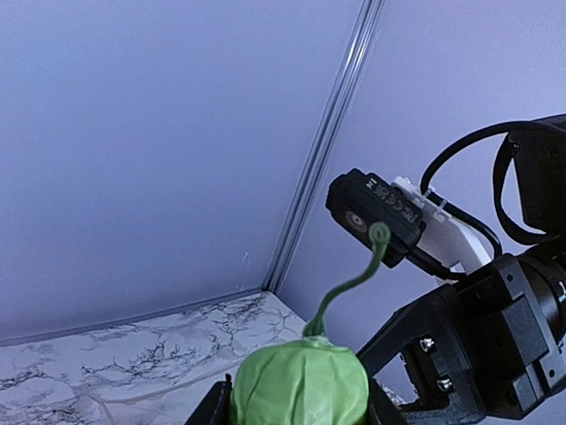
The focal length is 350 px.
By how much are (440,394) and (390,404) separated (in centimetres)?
8.3

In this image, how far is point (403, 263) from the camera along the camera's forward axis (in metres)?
0.624

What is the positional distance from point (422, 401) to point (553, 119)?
0.168 metres

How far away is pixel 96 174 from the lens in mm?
436

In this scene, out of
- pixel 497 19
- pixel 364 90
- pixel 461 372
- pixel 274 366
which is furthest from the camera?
pixel 364 90

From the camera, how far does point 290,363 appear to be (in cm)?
8.1

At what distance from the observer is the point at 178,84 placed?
464mm

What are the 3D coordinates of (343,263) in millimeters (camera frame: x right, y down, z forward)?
(127, 106, 714)

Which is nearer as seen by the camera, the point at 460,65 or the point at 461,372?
the point at 461,372

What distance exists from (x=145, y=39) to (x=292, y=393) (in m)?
0.460

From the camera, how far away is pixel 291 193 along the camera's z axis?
2.480 feet

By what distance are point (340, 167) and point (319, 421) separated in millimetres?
671

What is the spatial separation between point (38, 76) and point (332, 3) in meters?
0.523

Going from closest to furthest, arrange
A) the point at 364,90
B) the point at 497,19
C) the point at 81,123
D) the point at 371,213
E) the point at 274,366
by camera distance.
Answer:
1. the point at 274,366
2. the point at 371,213
3. the point at 81,123
4. the point at 497,19
5. the point at 364,90

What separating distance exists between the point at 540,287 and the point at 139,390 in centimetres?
50.1

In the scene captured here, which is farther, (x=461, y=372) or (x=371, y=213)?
(x=371, y=213)

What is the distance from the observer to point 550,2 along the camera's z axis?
404 mm

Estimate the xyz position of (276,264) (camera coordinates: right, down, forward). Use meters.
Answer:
(-0.015, 0.122, 0.814)

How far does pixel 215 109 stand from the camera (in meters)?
0.530

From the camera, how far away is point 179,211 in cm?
56.9

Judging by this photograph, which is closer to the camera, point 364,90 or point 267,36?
point 267,36

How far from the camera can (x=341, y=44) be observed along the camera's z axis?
652 mm

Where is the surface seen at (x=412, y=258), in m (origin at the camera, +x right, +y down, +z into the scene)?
(0.067, 0.024, 0.170)
